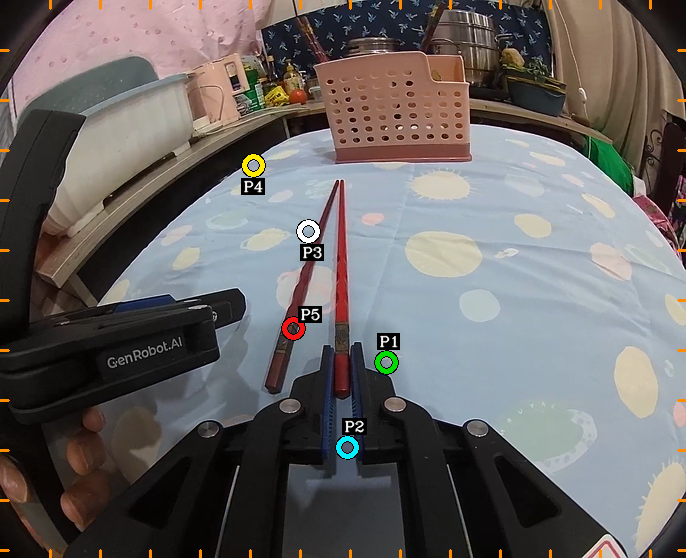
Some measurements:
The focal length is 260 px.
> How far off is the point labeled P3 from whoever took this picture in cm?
22.3 cm
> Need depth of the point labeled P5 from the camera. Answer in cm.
14.8 cm
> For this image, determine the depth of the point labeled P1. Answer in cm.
12.6 cm
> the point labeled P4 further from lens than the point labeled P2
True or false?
true
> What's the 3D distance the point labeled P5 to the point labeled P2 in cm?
7.3 cm
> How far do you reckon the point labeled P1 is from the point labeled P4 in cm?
43.2 cm
